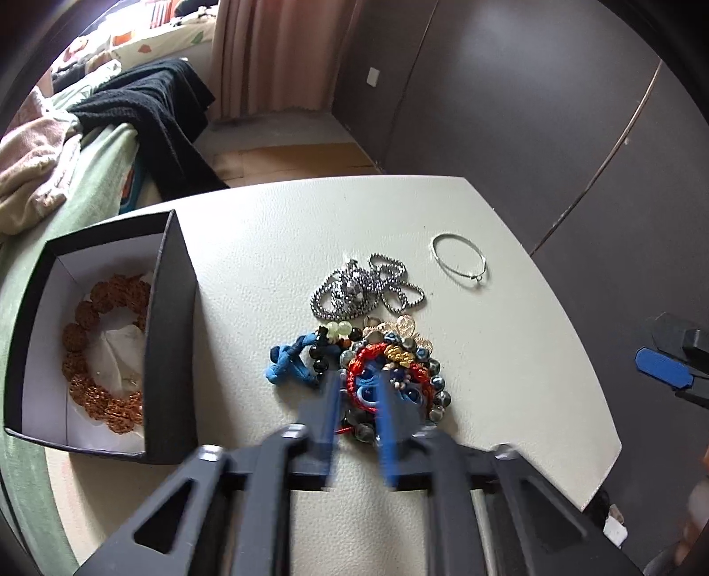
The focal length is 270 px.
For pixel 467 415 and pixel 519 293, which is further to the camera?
pixel 519 293

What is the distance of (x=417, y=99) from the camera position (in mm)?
718

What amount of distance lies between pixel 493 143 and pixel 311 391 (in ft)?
2.360

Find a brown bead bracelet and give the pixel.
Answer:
(95, 359)

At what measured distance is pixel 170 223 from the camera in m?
0.101

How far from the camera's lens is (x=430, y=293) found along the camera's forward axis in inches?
7.37

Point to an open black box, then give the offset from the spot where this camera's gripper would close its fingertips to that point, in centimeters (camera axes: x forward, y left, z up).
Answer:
(171,336), offset (-3.1, 8.1, 2.2)

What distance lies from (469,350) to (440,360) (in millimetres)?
25

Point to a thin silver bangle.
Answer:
[458, 256]

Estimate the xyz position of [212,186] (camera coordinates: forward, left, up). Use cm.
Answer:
(63.8, 40.8, 34.1)

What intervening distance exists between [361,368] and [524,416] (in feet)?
0.408

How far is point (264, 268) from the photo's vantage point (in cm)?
16.9

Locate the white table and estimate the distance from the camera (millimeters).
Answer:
(266, 248), 177 millimeters

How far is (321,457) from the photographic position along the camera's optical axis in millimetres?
67

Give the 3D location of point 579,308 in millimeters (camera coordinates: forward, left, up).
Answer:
(446, -483, -1)

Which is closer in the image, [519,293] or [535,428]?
[535,428]

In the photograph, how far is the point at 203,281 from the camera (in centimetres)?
15.4

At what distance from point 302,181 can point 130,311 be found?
17.8cm

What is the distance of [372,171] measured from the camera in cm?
103.6

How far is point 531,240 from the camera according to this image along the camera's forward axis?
53.5 centimetres

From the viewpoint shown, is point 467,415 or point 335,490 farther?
point 467,415

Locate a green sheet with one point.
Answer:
[84,177]

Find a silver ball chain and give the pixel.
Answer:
[364, 287]
